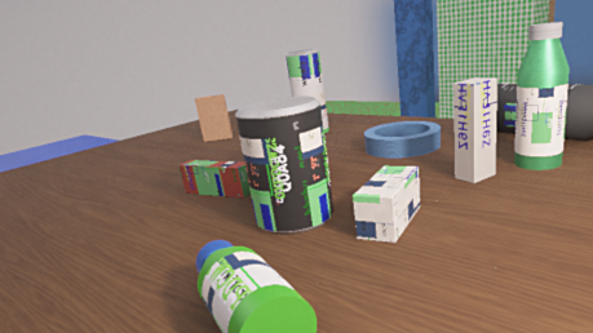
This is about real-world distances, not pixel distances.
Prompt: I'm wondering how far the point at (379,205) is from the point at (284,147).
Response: 9.0 centimeters.

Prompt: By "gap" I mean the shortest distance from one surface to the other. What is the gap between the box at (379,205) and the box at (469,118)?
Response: 7.8 centimeters.

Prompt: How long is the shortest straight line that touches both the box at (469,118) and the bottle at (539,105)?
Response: 3.5 centimeters.

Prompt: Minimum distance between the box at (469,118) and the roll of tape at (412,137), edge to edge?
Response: 9.4 centimeters.

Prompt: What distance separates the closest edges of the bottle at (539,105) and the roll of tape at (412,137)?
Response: 10.8 centimeters.

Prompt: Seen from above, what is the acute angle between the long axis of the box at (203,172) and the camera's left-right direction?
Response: 32°.

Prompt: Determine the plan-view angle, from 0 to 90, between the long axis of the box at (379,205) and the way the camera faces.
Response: 32°.

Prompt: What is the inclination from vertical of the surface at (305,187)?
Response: 0°.

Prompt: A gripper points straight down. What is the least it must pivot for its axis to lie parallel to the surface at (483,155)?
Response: 0°.

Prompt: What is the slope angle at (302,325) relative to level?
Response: 90°.

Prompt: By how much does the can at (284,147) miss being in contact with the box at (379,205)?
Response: 3.8 centimeters.

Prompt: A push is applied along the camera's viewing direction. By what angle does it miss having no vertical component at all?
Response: 16°.

